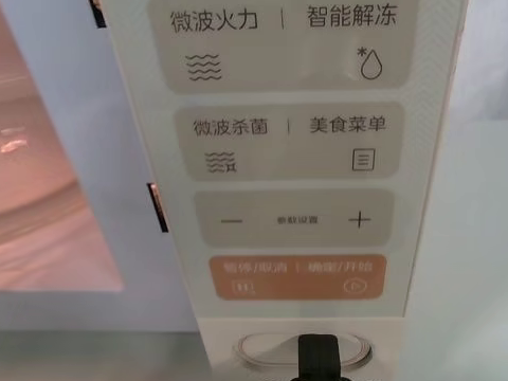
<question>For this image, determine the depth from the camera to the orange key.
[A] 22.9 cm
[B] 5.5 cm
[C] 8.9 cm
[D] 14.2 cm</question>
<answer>D</answer>
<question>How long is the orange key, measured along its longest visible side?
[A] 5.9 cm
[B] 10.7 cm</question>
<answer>A</answer>
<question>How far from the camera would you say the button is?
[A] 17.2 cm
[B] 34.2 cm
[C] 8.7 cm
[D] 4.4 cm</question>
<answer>A</answer>
